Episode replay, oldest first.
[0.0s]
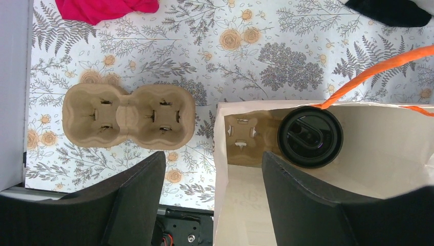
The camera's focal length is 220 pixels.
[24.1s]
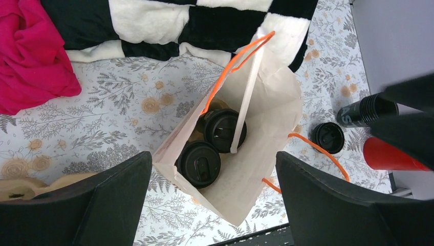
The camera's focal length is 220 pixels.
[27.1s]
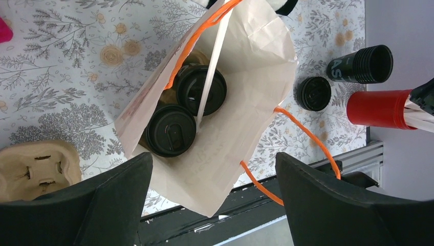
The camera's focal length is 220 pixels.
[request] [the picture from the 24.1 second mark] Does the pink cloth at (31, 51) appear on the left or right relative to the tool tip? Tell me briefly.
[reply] Looks like left.
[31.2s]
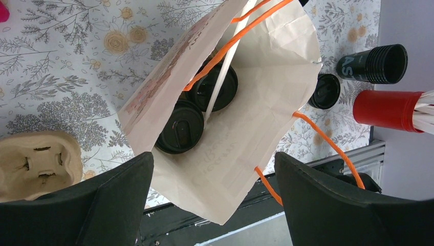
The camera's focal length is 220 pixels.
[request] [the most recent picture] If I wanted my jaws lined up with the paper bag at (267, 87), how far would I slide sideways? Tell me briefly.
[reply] Approximately 3 in right.
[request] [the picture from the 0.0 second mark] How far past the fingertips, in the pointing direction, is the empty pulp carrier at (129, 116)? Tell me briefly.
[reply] Around 6 in forward.
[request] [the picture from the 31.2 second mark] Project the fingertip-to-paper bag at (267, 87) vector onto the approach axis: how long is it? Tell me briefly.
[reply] 6 in.
